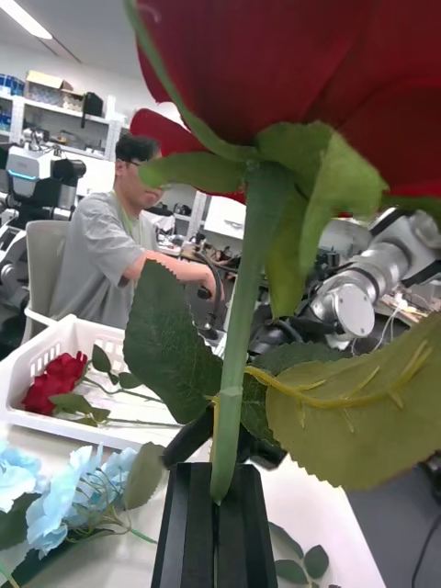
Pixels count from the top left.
- extra camera distance the surface at [424, 529] compared to the surface at [295, 543]: 45.9 inches
- lens-to-surface at [113, 380] distance: 29.9 inches
- the surface at [55, 96] depth estimate: 179.3 inches
- farther from camera (the surface at [82, 21] vs the surface at [294, 493]): the surface at [82, 21]
- lens-to-surface at [138, 261] distance: 39.8 inches
- direct distance the surface at [113, 380]–the surface at [55, 96]: 197.5 inches
